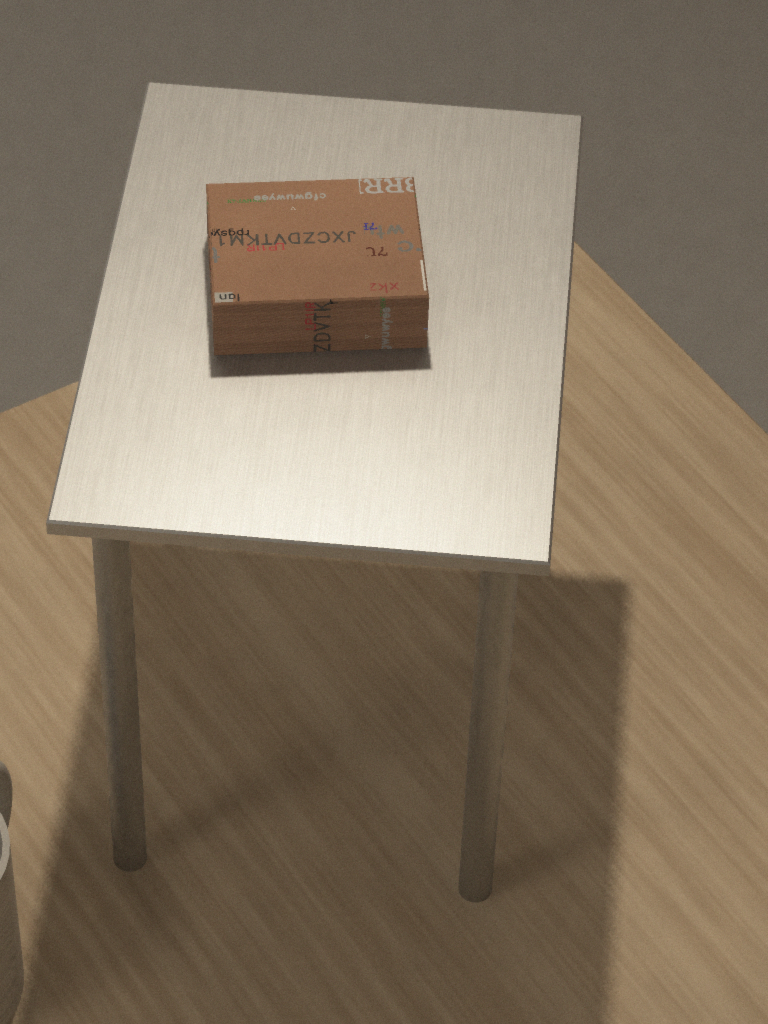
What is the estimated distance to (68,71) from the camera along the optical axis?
9.496ft

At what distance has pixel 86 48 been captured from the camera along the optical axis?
9.577ft

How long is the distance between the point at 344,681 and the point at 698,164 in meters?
1.507

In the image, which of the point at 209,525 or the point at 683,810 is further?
the point at 683,810

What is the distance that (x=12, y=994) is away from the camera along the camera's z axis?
4.155ft

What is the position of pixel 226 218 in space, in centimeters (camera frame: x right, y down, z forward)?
(-6.3, -11.7, 121.5)

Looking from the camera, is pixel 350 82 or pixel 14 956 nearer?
pixel 14 956

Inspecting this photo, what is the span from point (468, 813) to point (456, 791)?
0.083 m

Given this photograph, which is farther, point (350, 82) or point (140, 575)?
point (350, 82)

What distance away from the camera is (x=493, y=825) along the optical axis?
128.4 centimetres

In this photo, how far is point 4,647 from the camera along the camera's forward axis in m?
1.413

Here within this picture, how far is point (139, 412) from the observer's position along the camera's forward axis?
1180 mm

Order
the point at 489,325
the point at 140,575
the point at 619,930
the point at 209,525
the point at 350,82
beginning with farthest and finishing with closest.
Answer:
the point at 350,82, the point at 140,575, the point at 619,930, the point at 489,325, the point at 209,525

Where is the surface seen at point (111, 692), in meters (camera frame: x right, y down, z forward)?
(-0.111, 0.073, 1.239)

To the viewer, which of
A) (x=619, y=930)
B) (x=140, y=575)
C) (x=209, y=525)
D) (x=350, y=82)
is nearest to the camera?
(x=209, y=525)

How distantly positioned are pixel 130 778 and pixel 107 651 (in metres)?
0.082

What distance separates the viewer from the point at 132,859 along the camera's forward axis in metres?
1.321

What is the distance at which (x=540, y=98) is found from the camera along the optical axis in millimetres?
2884

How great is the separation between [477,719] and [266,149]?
0.851 feet

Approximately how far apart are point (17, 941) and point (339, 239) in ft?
1.047

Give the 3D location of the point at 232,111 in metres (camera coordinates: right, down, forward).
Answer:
(-0.065, -0.172, 1.306)

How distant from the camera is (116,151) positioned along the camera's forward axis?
2.816 m

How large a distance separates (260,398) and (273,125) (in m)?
0.166
